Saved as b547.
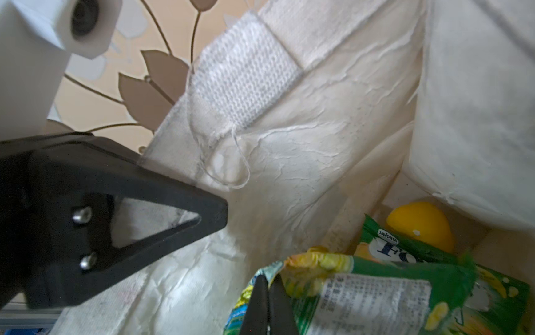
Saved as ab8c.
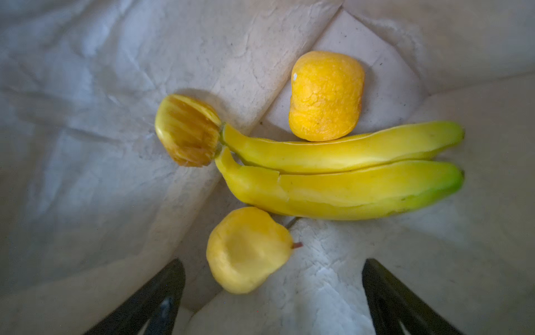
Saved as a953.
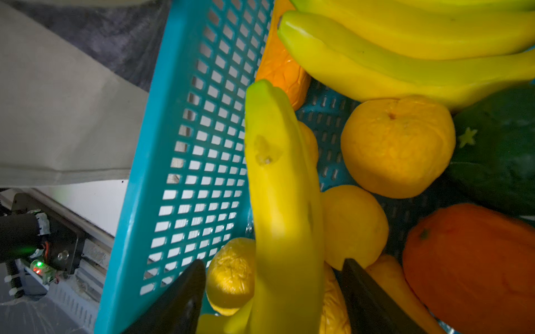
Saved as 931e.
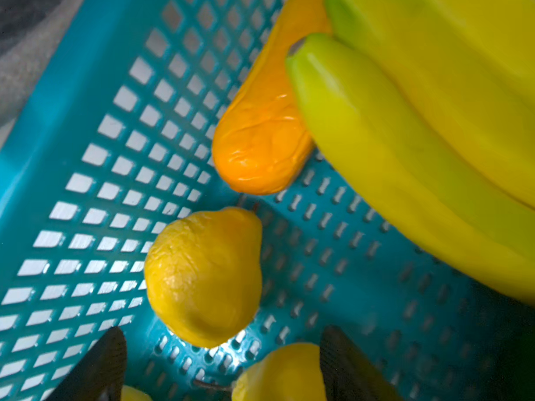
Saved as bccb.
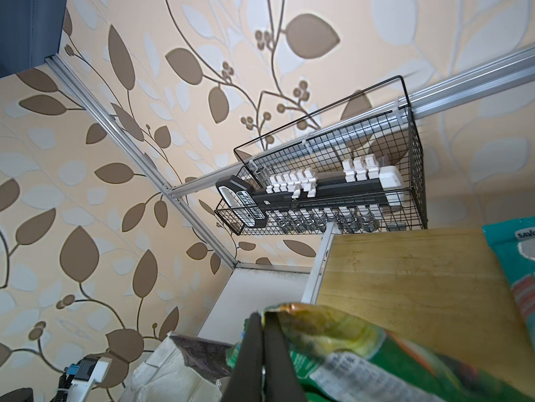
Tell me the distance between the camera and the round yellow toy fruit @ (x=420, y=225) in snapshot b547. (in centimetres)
20.2 cm.
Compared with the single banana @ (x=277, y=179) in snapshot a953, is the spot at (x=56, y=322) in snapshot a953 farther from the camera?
yes
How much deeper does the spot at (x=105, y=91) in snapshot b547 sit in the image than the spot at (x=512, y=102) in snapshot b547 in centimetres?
Approximately 30.1 cm.
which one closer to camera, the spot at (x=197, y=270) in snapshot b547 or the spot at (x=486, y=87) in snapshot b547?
It looks like the spot at (x=486, y=87) in snapshot b547 is nearer.
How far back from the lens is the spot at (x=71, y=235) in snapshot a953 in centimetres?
It's 29.5 cm away.
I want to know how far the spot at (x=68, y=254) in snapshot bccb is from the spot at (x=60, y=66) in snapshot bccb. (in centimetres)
~54.2 cm
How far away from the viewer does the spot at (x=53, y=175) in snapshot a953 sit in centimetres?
It's roughly 15.3 cm from the lens.
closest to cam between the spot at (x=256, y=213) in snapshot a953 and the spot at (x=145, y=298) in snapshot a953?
The spot at (x=256, y=213) in snapshot a953, by the look of it.
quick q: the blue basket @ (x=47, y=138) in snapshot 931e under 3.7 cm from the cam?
no
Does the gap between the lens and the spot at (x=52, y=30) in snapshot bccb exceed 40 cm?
yes
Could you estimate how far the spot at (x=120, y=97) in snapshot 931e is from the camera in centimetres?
The depth is 9.3 cm.
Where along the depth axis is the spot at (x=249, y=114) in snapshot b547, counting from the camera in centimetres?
The camera is 9.6 cm from the spot at (x=249, y=114) in snapshot b547.
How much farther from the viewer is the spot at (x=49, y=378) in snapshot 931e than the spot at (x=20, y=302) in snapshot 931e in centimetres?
Estimated 3.0 cm.
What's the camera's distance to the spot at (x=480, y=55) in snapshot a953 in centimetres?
I'd estimate 11.3 cm.
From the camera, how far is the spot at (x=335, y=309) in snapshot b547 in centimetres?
9.7 cm from the camera.
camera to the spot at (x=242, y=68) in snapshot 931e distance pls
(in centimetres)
Looks like 14.3 cm.
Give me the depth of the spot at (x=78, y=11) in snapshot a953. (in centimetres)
The depth is 11.5 cm.
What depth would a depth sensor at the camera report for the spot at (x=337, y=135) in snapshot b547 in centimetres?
12.1 cm.
